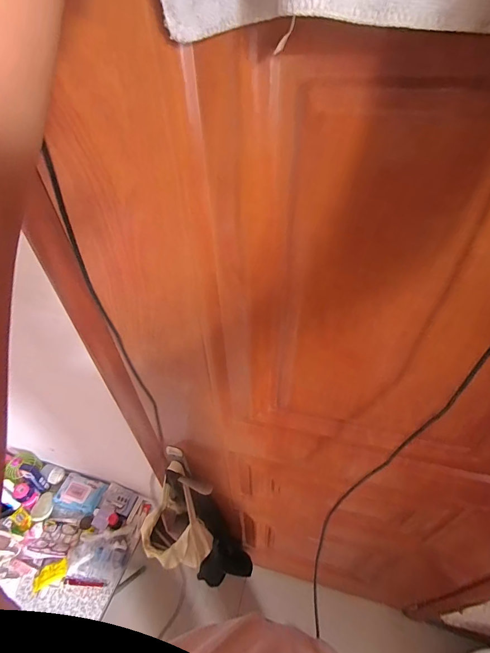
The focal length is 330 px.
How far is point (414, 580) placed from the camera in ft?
3.497

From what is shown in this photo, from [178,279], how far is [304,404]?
285 mm

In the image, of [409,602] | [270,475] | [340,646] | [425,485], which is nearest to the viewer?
[425,485]

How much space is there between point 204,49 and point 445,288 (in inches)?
11.79

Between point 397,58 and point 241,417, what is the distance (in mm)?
516

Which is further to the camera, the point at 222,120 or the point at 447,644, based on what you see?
the point at 447,644

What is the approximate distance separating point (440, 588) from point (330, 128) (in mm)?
1378

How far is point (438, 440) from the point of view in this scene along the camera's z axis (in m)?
0.507

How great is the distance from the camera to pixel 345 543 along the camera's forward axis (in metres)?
0.919

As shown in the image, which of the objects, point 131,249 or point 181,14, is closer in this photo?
point 181,14

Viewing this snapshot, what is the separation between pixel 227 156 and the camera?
11.87 inches

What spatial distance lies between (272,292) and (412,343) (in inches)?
6.80

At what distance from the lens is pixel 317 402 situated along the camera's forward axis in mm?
518

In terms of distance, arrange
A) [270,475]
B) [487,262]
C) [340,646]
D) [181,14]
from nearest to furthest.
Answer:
[181,14]
[487,262]
[270,475]
[340,646]

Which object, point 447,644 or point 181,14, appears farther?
point 447,644

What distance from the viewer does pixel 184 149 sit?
303 millimetres

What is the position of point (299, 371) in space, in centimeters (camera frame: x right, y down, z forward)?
(8.0, 6.7, 48.2)

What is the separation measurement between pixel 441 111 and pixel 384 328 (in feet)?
0.690

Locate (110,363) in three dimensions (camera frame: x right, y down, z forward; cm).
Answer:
(-25.1, 6.8, 61.2)

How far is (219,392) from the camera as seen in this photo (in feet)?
1.850

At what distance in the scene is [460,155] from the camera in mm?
255

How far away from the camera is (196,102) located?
0.278 metres

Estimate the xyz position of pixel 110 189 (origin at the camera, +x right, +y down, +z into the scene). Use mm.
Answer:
(-141, -144, 343)
